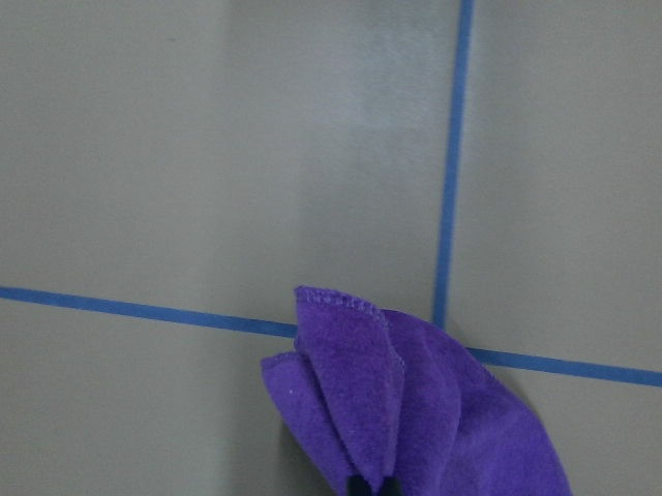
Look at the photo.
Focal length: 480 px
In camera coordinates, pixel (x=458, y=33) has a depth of 36.5 cm.
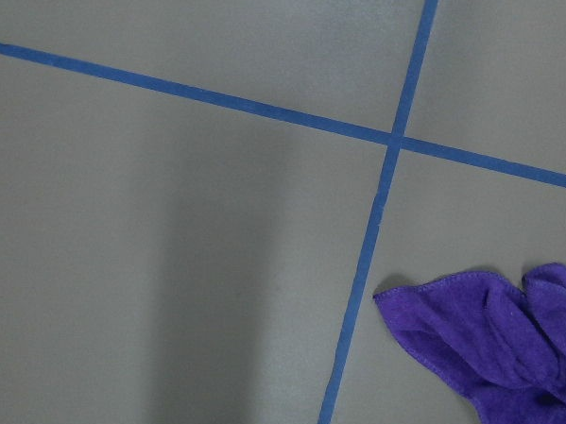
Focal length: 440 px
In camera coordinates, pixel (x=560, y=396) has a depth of 31.8 cm.
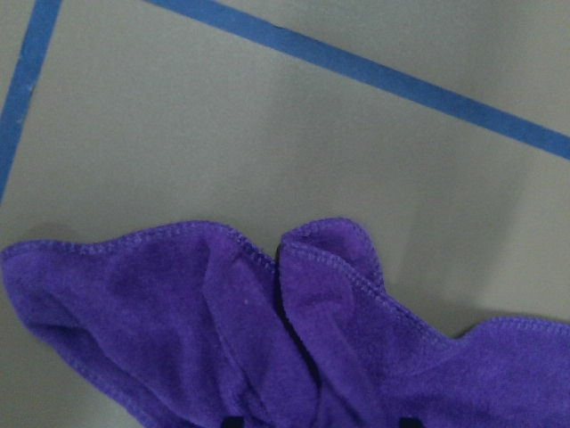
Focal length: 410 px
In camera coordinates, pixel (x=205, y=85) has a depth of 17.6 cm.
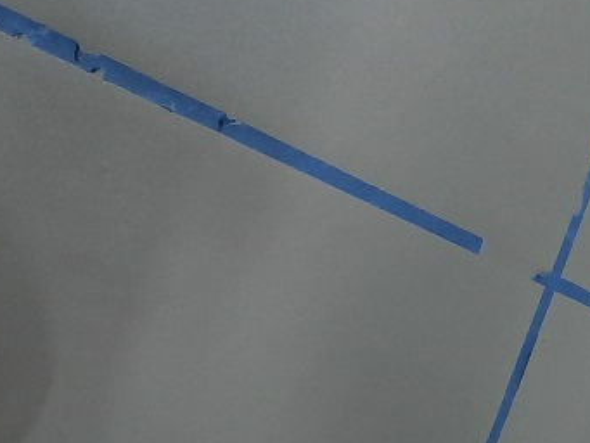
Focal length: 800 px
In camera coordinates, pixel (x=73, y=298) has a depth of 36.5 cm.
